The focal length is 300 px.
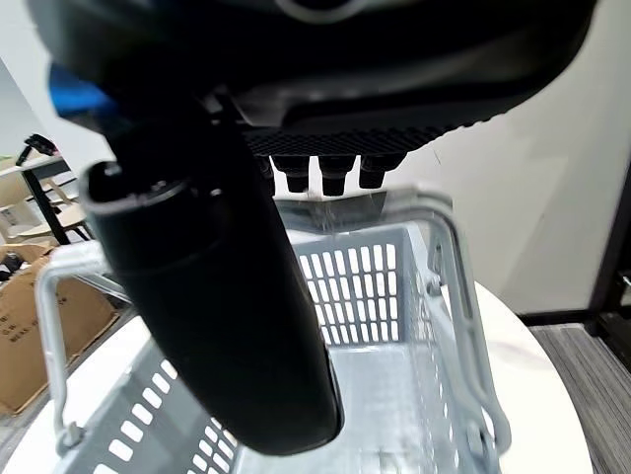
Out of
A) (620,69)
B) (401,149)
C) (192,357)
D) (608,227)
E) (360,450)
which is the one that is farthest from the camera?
(608,227)

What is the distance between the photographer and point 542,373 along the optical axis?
0.35 m

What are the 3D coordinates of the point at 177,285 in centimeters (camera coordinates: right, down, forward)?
(-2.5, 0.7, 5.4)

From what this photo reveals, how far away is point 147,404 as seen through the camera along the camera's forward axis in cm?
26.2

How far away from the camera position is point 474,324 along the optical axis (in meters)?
0.15

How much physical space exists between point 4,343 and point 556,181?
5.613 feet

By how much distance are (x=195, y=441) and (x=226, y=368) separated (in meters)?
0.31

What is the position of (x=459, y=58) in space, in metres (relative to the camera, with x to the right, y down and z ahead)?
(0.023, -0.030, 0.048)

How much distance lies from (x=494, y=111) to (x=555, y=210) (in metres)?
0.81

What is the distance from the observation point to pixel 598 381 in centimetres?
73.0

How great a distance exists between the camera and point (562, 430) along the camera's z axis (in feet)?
0.99

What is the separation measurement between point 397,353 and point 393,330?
0.03 metres

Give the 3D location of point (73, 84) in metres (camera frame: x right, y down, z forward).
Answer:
(-0.041, -0.027, 0.050)

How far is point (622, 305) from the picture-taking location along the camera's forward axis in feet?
2.46

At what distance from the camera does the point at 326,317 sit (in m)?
0.43

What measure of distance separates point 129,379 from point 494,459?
0.880 feet

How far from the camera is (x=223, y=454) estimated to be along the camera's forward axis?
1.070ft

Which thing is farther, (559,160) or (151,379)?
(559,160)

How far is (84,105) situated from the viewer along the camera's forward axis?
0.05 m

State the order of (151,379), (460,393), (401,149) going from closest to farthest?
(401,149)
(460,393)
(151,379)

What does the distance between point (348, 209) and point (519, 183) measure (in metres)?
0.70

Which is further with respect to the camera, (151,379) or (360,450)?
(360,450)

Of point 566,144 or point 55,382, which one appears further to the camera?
point 566,144
